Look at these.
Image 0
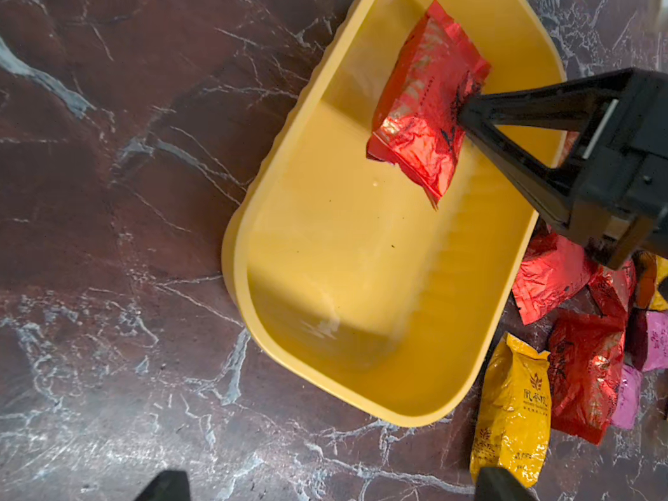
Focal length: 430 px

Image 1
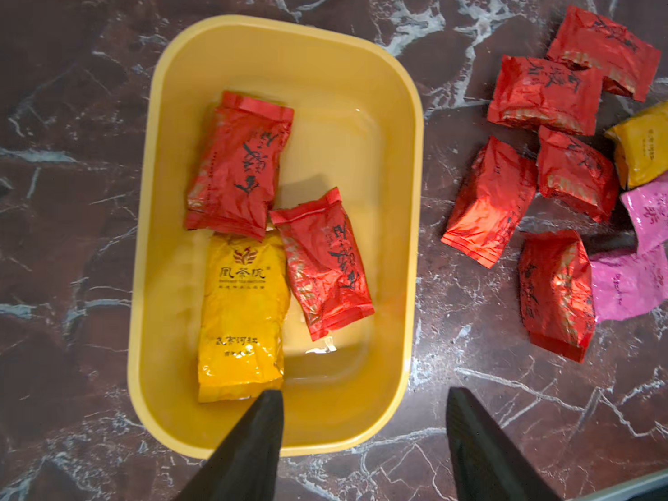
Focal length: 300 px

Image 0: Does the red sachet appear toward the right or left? right
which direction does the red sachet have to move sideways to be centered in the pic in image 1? right
